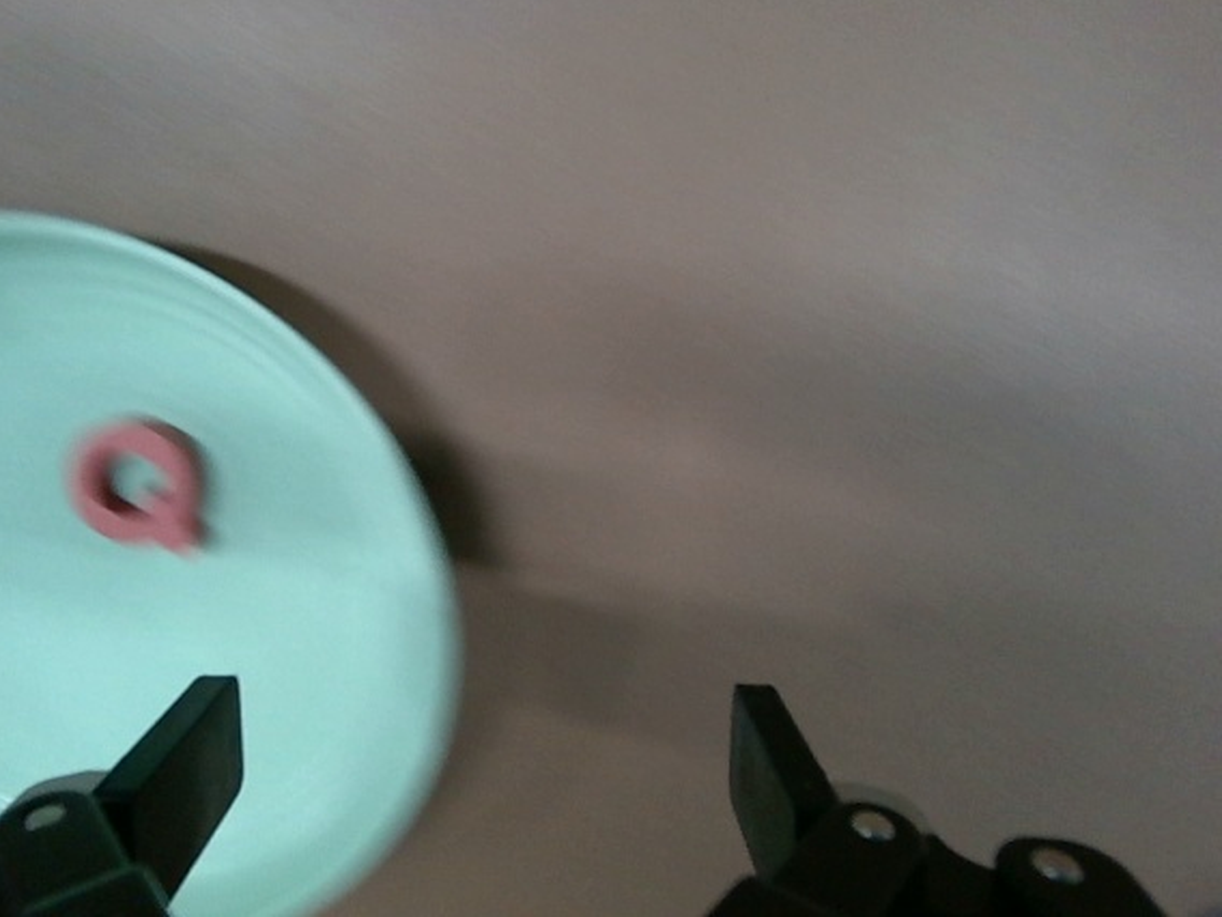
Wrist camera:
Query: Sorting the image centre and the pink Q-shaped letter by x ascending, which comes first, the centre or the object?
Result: the object
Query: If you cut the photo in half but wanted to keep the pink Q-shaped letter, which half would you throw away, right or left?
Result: right
